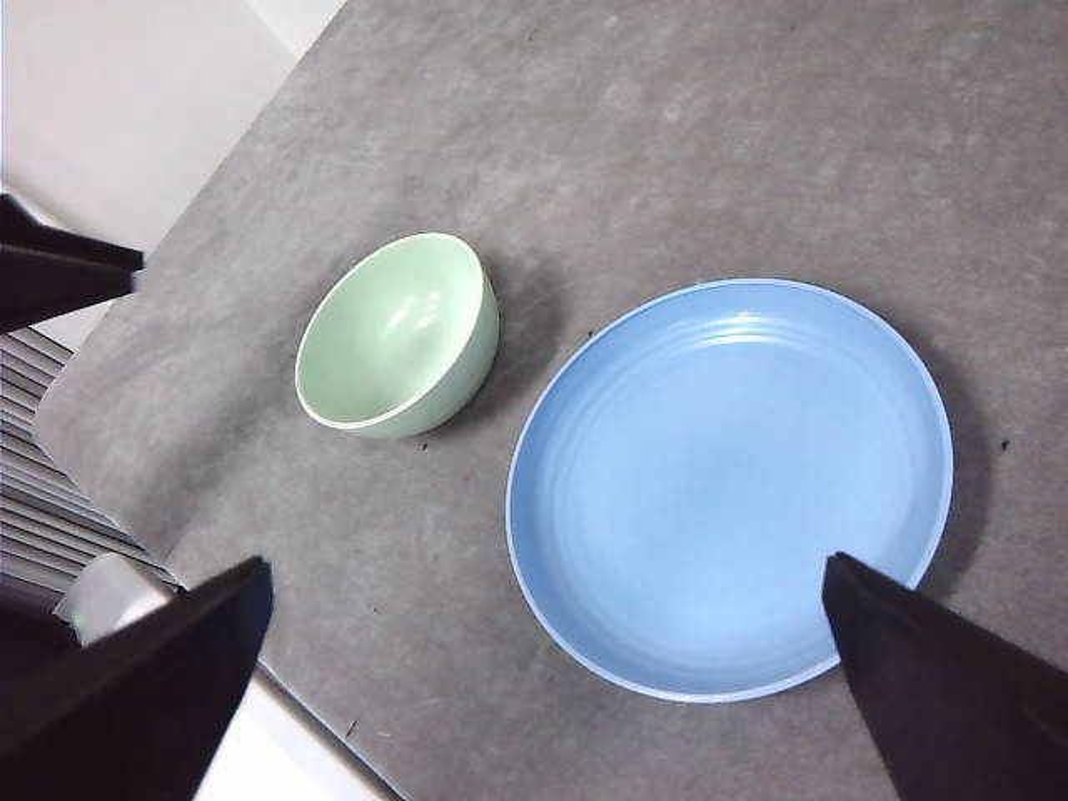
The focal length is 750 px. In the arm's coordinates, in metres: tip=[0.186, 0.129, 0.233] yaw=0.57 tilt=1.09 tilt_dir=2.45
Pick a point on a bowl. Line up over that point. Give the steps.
Bowl: at (397, 342)
Going straight down, the gripper lands at: (844, 790)
Error right in the image ≈ -0.228 m
Error up in the image ≈ 0.287 m
Image right, in the arm's axes = (cos(yaw), sin(yaw)) = (cos(0.57), sin(0.57)) = (0.842, 0.540)
Image up, in the arm's axes = (-sin(yaw), cos(yaw)) = (-0.540, 0.842)
Move = error right · image right + error up · image up = -0.228 · (0.842, 0.540) + 0.287 · (-0.540, 0.842) = (-0.347, 0.119) m
New position = tip + move = (0.186, 0.129) + (-0.347, 0.119) = (-0.161, 0.248) m
Distance to move = √((-0.347)² + 0.119²) = 0.367 m
Lined up already (within 0.02 m)? 0.367 ≥ 0.02, so no
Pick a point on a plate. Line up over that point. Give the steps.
Plate: at (746, 429)
Going straight down, the gripper lands at: (844, 790)
Error right in the image ≈ -0.008 m
Error up in the image ≈ 0.151 m
Image right, in the arm's axes = (cos(yaw), sin(yaw)) = (cos(0.57), sin(0.57)) = (0.842, 0.540)
Image up, in the arm's axes = (-sin(yaw), cos(yaw)) = (-0.540, 0.842)
Move = error right · image right + error up · image up = -0.008 · (0.842, 0.540) + 0.151 · (-0.540, 0.842) = (-0.088, 0.123) m
New position = tip + move = (0.186, 0.129) + (-0.088, 0.123) = (0.098, 0.252) m
Distance to move = √((-0.088)² + 0.123²) = 0.151 m
Lined up already (within 0.02 m)? 0.151 ≥ 0.02, so no
